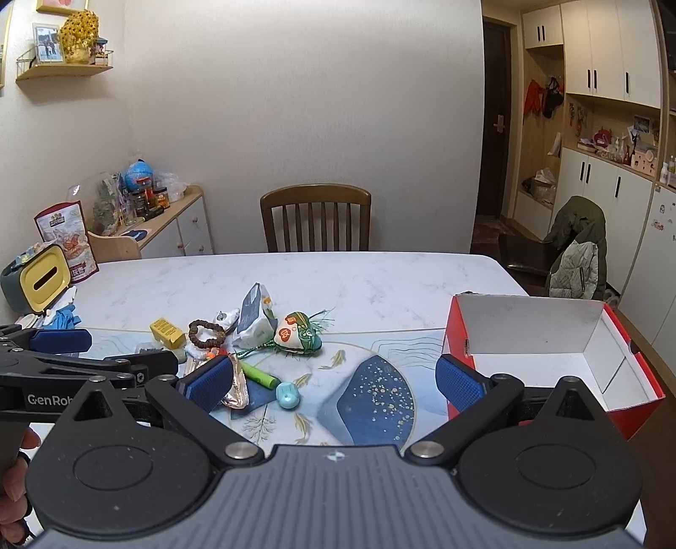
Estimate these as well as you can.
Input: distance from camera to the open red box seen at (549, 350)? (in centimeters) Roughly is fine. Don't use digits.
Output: forty-three centimetres
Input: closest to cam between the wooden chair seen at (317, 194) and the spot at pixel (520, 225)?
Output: the wooden chair seen at (317, 194)
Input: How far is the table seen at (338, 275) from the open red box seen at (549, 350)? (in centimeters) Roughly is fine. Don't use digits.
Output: forty-five centimetres
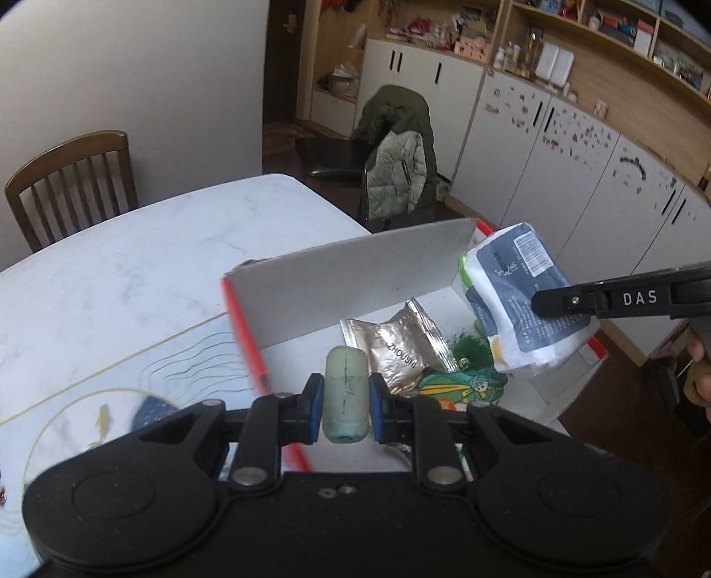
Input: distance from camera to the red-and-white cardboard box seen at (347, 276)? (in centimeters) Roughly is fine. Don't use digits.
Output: thirty-one centimetres
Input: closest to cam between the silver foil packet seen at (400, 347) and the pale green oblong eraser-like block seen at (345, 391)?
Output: the pale green oblong eraser-like block
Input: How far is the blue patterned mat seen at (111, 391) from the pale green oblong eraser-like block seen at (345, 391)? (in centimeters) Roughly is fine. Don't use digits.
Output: twenty-seven centimetres
